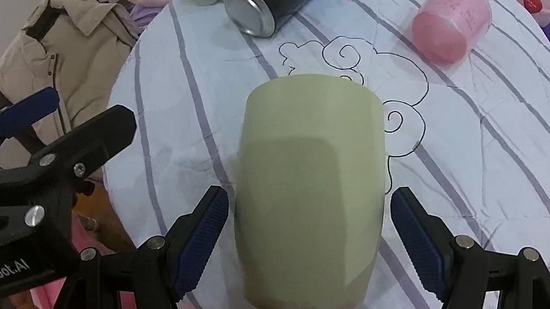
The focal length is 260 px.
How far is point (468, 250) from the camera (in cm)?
6.5
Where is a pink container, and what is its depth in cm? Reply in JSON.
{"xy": [456, 14], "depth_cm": 16.8}
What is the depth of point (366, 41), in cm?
22.8
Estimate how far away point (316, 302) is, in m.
0.083
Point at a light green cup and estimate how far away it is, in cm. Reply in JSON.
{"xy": [311, 164], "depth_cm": 10.0}
